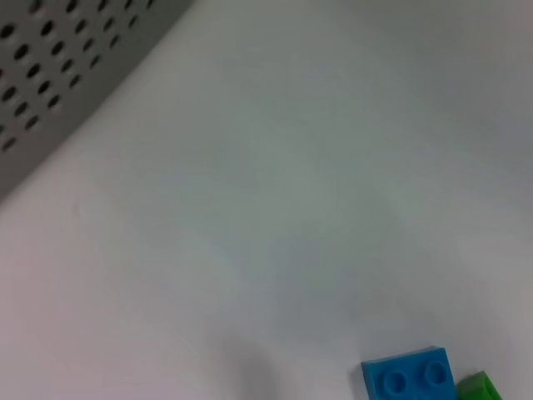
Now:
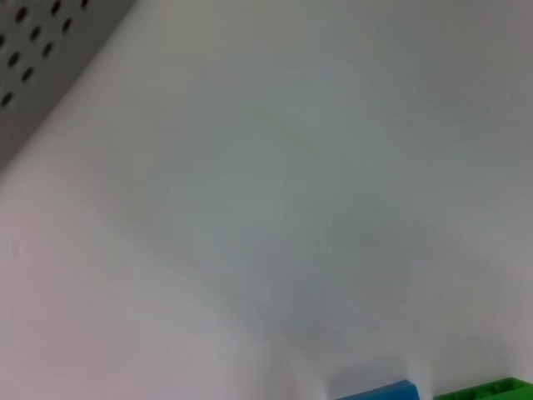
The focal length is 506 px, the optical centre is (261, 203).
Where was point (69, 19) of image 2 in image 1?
[136, 15]
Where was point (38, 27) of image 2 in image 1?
[112, 19]
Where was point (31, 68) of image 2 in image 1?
[99, 56]
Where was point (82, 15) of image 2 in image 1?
[144, 12]
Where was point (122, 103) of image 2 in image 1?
[167, 98]
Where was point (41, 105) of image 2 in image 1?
[100, 93]
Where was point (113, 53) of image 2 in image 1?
[159, 54]
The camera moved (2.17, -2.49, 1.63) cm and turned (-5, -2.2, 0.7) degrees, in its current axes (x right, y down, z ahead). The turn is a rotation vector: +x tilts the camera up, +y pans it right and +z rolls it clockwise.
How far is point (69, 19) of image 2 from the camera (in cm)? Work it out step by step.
Same point in image 1: (136, 15)
Lens distortion: small
Corrected for the turn = (136, 15) rotated by (5, 2.2, -0.7) degrees = (150, -34)
Disparity in x = 150 - 69 = 81 px
Pixels from centre = 150 - 261 = -111 px
Depth = (focal length * move right - pixels from centre * move ahead) / disparity = (506 * 2.17 - (-111) * 1.63) / 81 = (1098.02 - (-180.93)) / 81 = 1278.95 / 81 = 15.8 cm
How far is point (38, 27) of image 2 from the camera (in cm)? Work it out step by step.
Same point in image 1: (112, 19)
Lens distortion: small
Corrected for the turn = (112, 19) rotated by (5, 2.2, -0.7) degrees = (125, -29)
Disparity in x = 125 - 38 = 87 px
Pixels from centre = 125 - 261 = -136 px
Depth = (focal length * move right - pixels from centre * move ahead) / disparity = (506 * 2.17 - (-136) * 1.63) / 87 = (1098.02 - (-221.68)) / 87 = 1319.7 / 87 = 15.2 cm
